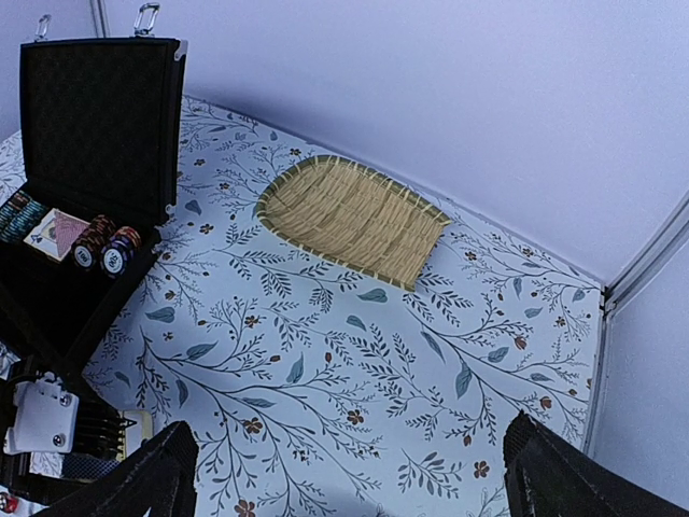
The estimated depth of the spot at pixel <520, 149> from the camera is 16.7 inches.
Seen from the camera, the spot at pixel <559, 94> lies at a depth of 13.9 inches.
The distance from the camera to the spot at pixel <264, 461> is 10.6 inches.
The spot at pixel <320, 441> lies at roughly 11.3 inches from the camera.
Checking the spot at pixel <218, 147> against the spot at pixel <345, 40>, the farther from the camera turns out to be the spot at pixel <218, 147>.
In the real scene, the spot at pixel <520, 149> and the spot at pixel <345, 40> are separated by 10.9 inches, point to point.
The spot at pixel <613, 181> is at a depth of 14.8 inches.
